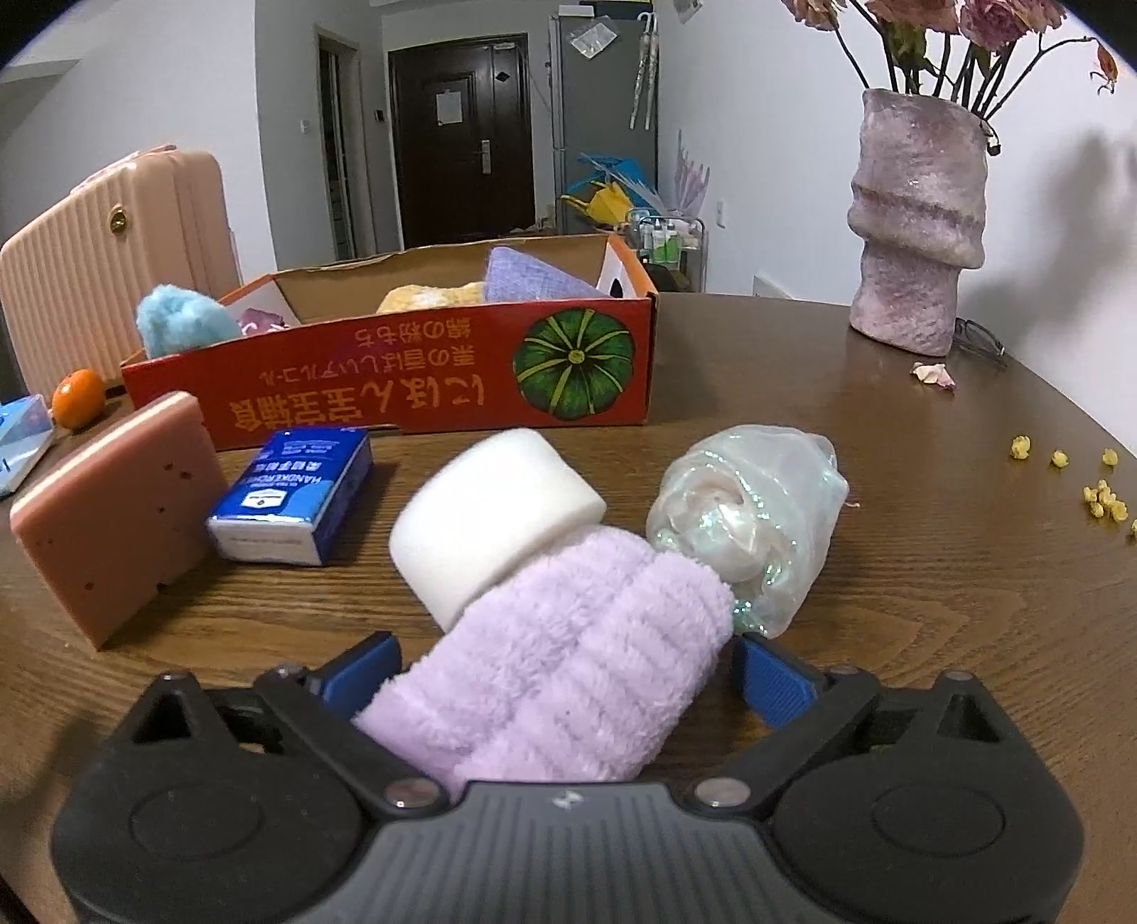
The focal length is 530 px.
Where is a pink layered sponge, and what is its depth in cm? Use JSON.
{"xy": [118, 512], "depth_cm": 15.3}
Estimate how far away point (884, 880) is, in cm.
3.6
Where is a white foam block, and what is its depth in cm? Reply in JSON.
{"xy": [491, 512], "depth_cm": 13.0}
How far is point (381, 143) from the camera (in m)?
3.34
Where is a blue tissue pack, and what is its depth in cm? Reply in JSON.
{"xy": [299, 495], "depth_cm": 18.9}
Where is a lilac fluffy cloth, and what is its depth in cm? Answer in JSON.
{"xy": [569, 654], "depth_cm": 10.8}
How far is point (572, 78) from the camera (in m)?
2.06
